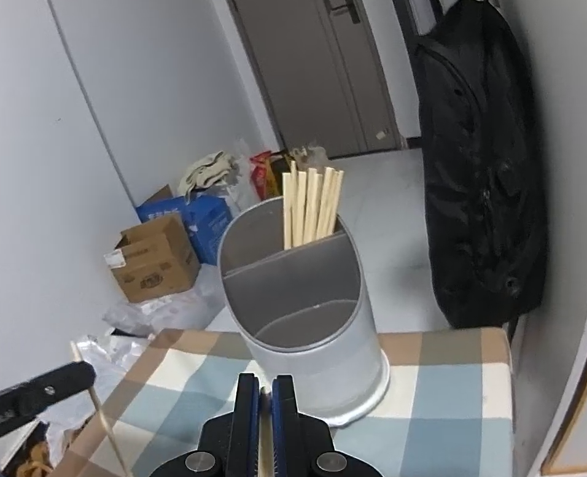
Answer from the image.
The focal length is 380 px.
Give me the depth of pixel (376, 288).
116.9 cm from the camera.
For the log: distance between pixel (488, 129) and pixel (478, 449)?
That's roughly 31.0 cm.
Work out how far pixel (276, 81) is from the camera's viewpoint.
About 247.8 cm from the camera.
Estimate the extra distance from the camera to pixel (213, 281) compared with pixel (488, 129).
By about 94.9 cm.
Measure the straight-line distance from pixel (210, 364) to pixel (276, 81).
Straight line: 240.5 cm.
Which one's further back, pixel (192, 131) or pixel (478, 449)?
Pixel (192, 131) is more distant.
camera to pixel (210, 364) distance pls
Its depth is about 42.2 cm.
